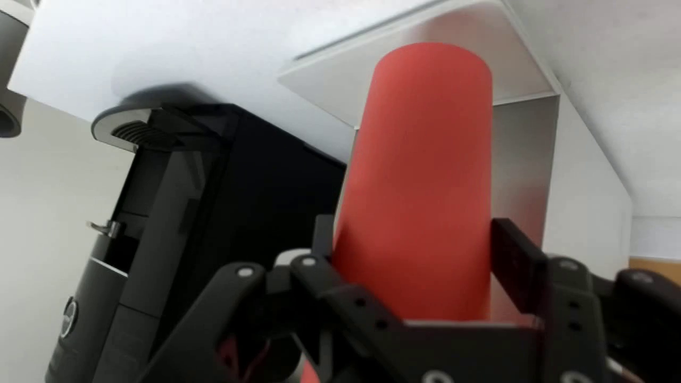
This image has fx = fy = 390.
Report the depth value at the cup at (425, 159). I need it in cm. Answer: 15.3 centimetres
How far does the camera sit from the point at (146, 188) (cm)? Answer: 52.7 centimetres
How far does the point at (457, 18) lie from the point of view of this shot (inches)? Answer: 8.0 inches
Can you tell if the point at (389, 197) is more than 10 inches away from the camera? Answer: no
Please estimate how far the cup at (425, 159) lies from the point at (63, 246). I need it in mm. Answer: 984 millimetres
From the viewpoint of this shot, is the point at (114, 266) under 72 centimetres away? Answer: yes
